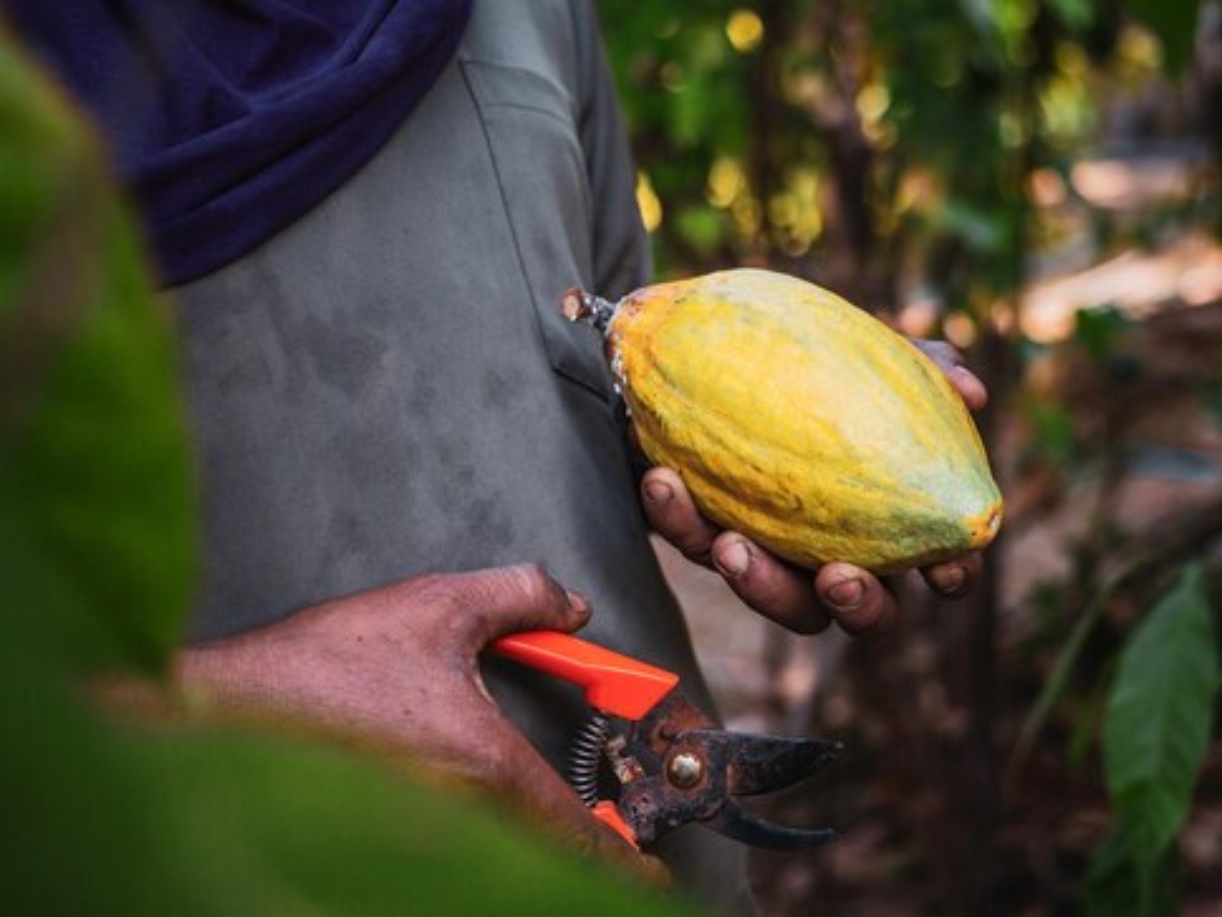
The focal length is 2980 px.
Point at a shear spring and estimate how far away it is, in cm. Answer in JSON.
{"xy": [587, 759], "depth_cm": 116.5}
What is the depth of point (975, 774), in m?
1.974
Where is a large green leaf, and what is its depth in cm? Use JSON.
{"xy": [1162, 716], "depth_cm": 149.1}
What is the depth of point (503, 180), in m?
1.230
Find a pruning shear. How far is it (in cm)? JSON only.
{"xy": [665, 749], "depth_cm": 116.0}
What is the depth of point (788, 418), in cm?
110.6
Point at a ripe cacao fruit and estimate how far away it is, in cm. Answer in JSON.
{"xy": [799, 418], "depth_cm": 110.6}
